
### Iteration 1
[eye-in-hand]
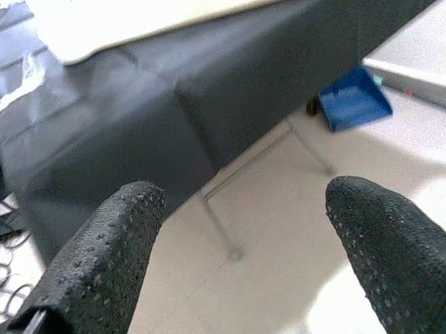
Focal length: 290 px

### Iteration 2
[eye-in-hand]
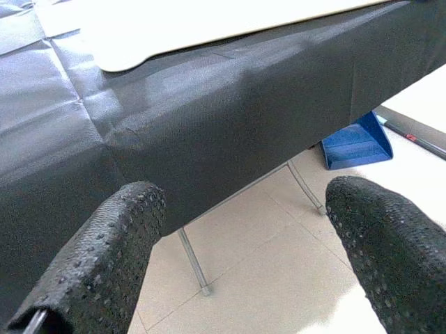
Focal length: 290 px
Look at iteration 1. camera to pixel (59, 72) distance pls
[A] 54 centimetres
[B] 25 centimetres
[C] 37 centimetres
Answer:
C
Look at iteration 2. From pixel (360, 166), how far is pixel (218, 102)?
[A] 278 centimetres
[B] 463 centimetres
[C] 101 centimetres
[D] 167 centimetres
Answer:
C
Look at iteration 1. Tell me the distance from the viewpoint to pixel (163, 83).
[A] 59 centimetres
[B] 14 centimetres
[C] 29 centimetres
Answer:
C
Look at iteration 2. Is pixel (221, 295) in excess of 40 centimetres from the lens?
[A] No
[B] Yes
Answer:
B
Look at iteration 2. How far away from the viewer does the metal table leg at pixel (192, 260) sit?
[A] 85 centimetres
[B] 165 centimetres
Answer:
A
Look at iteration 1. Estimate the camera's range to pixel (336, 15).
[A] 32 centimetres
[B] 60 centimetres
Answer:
A
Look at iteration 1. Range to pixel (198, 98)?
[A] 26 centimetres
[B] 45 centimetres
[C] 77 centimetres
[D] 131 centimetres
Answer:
A
